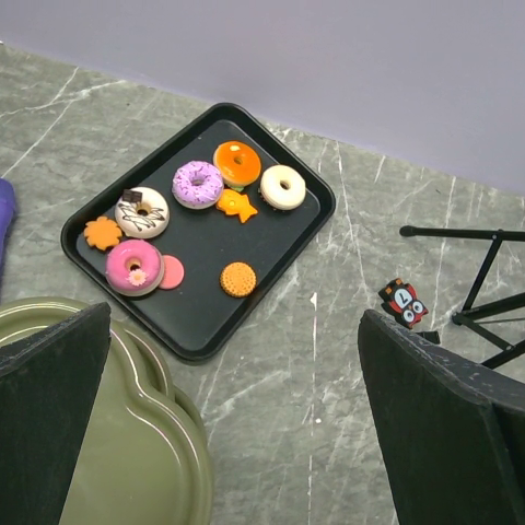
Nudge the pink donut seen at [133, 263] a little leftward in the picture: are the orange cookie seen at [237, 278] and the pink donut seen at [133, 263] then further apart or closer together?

Further apart.

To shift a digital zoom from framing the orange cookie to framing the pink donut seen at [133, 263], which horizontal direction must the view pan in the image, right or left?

Left.

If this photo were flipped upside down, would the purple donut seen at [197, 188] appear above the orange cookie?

No.

